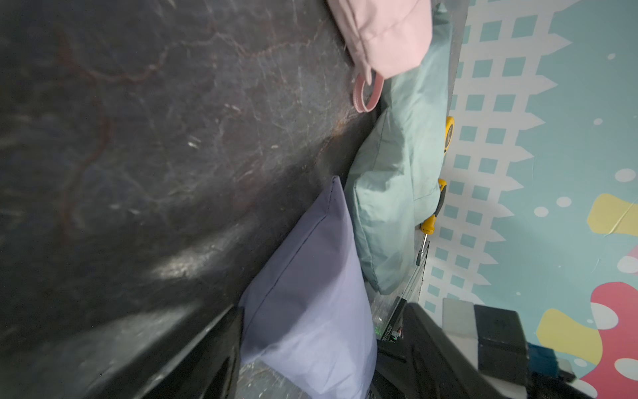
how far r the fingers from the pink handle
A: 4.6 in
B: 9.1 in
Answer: A
